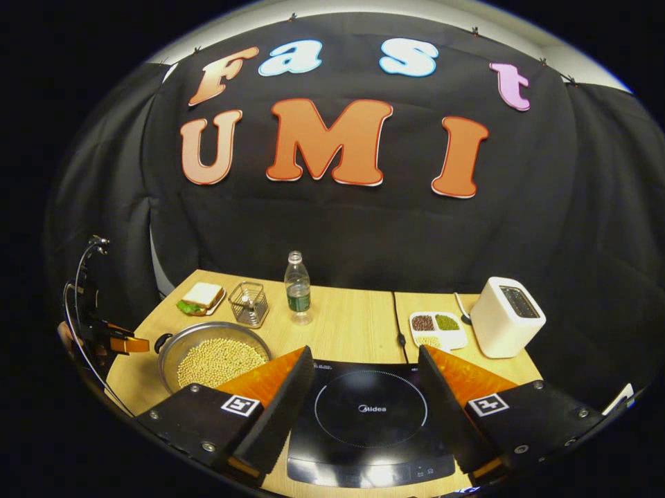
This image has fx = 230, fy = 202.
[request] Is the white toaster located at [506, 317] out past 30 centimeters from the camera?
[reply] Yes
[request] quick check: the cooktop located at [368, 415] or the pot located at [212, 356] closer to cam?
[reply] cooktop
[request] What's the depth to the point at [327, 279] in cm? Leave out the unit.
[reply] 77.9
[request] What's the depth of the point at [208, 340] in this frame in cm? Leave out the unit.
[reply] 40.9
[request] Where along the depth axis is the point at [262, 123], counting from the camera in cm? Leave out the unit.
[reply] 53.2
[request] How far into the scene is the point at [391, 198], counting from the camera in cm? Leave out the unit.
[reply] 61.8
